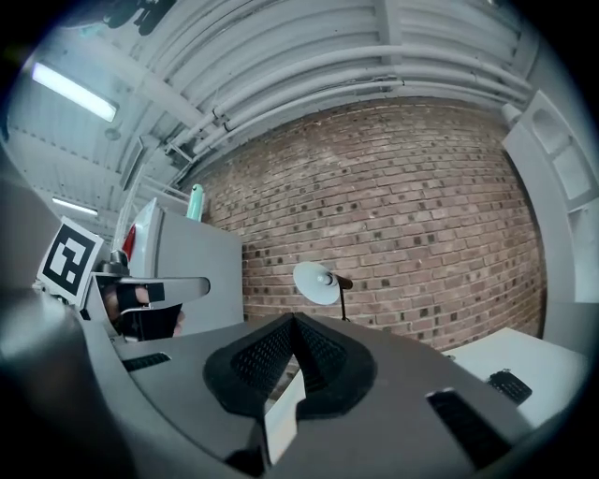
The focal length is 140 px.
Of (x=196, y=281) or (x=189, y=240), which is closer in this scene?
(x=196, y=281)

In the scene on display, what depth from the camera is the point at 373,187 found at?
694 millimetres

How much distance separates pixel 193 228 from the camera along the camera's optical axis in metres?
0.542

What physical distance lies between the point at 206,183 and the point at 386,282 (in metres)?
1.702

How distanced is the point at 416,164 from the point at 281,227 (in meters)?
0.902

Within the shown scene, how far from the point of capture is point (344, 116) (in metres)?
0.843

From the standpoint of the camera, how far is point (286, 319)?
0.325 ft

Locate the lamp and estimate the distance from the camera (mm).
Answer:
(318, 281), 434 mm

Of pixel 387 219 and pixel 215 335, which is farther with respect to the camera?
pixel 387 219

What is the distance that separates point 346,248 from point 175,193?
5.841ft

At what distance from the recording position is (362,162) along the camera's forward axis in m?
0.739

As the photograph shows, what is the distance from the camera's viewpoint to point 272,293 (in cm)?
78.8

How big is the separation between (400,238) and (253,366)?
2.498 ft

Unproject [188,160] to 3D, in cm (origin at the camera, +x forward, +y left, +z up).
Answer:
(115.7, 116.8, 85.6)

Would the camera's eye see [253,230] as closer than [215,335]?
No

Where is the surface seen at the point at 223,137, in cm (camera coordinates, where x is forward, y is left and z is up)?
(101.1, 67.4, 92.1)

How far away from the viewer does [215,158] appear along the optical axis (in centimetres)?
130.0

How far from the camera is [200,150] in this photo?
106.1 cm
